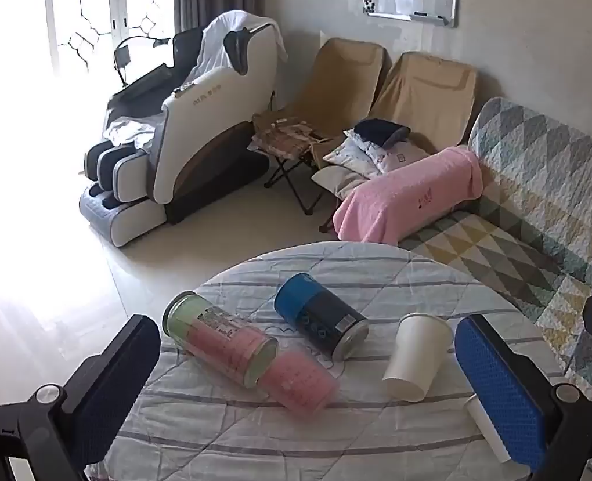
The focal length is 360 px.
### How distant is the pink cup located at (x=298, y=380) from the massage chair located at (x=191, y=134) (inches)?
61.3 inches

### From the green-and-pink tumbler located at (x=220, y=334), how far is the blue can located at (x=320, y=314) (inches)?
4.7 inches

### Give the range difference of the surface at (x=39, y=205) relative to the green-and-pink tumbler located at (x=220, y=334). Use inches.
65.4 inches

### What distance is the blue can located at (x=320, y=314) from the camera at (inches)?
16.5 inches

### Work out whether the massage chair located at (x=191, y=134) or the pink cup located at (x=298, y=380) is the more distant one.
the massage chair

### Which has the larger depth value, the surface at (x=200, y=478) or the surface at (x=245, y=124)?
the surface at (x=245, y=124)

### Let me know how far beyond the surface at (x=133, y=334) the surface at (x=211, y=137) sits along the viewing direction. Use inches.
66.9 inches

